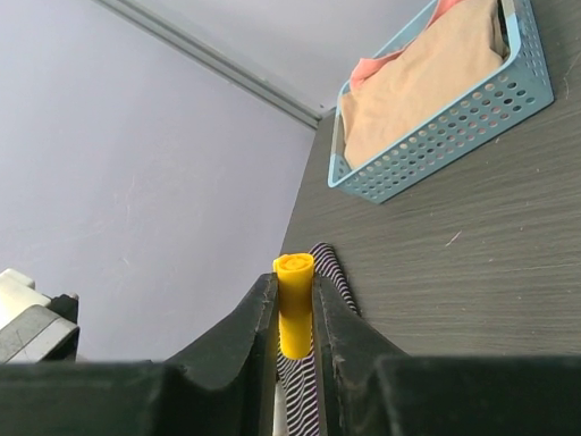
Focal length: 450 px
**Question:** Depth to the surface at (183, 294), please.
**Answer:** Roughly 82.2 cm.

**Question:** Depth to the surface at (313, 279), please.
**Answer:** Roughly 13.6 cm.

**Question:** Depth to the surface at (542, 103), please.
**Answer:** Roughly 45.5 cm.

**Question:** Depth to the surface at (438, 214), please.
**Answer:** Roughly 53.5 cm.

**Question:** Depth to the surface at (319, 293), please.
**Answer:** Roughly 12.1 cm.

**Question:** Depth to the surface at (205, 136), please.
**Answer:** Roughly 88.9 cm.

